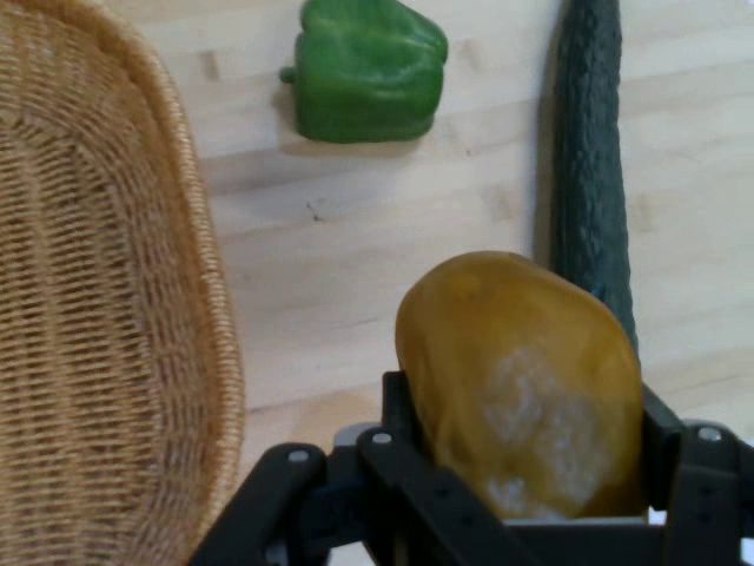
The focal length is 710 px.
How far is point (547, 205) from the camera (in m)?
0.403
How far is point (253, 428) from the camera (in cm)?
35.6
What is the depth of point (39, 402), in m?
0.342
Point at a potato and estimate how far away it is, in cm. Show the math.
Pixel: (520, 384)
Endpoints: (409, 389), (641, 380)
Span in the image = √((641 - 409)² + (389 - 380)²) = 232 px
Actual span ≈ 5.0 cm
Distance = focal length · actual span / span in the image = 710 · 5.0 / 232 = 15.3 cm
